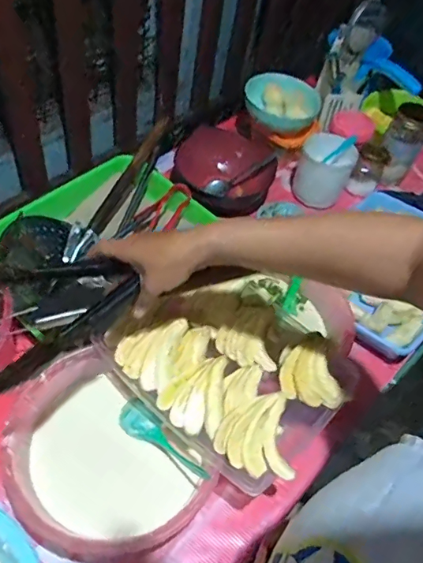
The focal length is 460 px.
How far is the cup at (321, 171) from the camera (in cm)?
89.1
